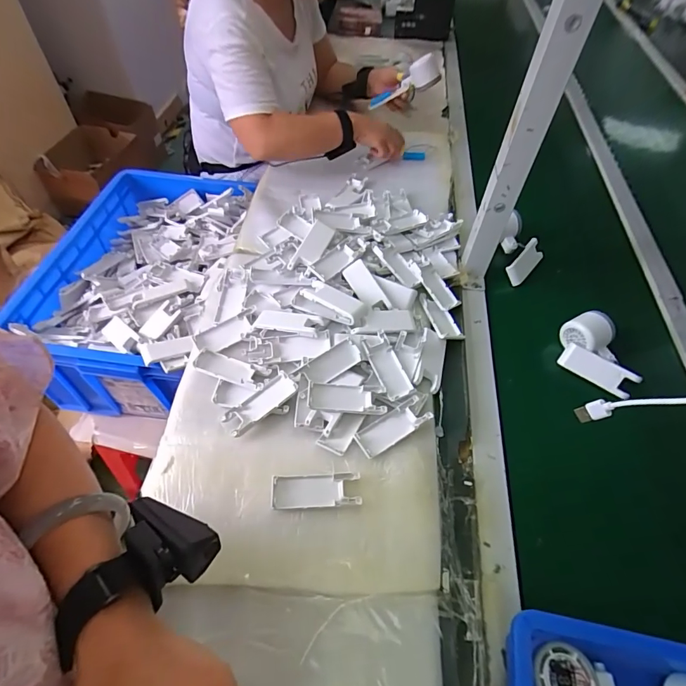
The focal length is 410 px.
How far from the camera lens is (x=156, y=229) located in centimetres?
91.1

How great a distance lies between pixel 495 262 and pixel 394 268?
21.0 centimetres

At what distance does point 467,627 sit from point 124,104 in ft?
7.251

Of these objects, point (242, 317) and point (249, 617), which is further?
point (242, 317)

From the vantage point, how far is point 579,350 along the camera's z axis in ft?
2.036

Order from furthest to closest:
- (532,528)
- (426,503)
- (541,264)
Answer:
(541,264) > (532,528) > (426,503)

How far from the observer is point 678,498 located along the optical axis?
1.696ft

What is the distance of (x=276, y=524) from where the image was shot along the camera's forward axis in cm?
46.4

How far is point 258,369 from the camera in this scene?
585mm

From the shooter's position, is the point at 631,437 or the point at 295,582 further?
the point at 631,437

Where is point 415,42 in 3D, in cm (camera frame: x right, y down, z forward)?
(25.3, -104.5, 142.3)

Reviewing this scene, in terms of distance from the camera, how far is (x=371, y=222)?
0.726 meters

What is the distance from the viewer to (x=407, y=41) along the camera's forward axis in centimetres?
143.6

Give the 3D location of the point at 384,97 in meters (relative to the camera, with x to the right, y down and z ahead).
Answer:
(0.096, -0.569, 0.946)

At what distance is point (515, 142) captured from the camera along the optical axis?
1.786 feet

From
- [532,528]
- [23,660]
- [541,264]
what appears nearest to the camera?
[23,660]

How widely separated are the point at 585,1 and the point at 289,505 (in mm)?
630

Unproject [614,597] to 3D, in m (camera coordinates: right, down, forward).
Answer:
(0.337, 0.315, 0.506)

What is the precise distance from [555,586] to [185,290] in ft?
2.374

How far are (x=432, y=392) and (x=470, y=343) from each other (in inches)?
4.44

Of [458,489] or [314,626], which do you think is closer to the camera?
[314,626]

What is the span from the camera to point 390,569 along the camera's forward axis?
44.5cm

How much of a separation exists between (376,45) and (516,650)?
169.8 centimetres
